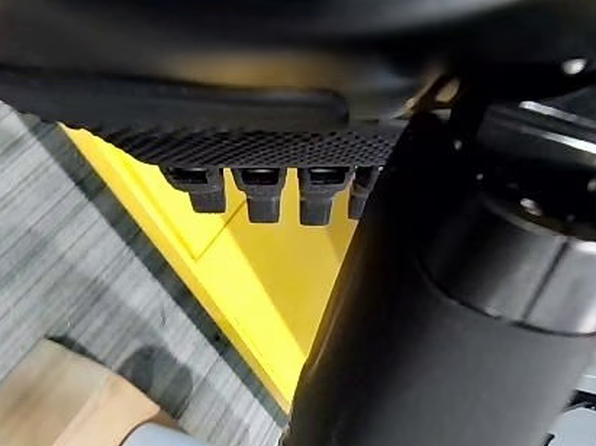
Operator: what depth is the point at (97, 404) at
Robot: 58 cm
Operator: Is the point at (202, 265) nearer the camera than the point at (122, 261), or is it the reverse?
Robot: the point at (202, 265)
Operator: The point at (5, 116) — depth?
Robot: 64 cm
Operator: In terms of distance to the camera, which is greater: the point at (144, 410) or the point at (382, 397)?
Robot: the point at (144, 410)
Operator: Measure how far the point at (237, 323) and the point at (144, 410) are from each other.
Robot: 20 cm
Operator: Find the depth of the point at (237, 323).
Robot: 75 cm
